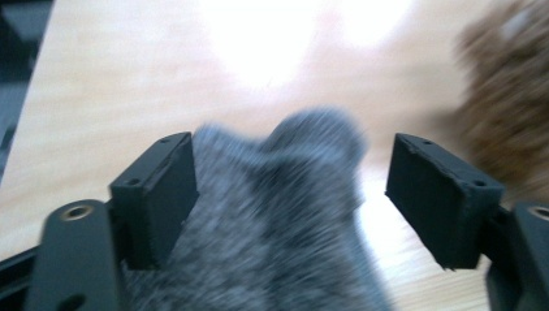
Looking through the camera, point (312, 270) is about 132 mm away.
Along the camera's viewing axis, the soft grey fuzzy cloth near (279, 219) is 154 mm out.
From the lens, point (367, 197) is about 180 mm away.
Comparing how far point (151, 234) and point (243, 189) are from the camera, the nearer is point (151, 234).
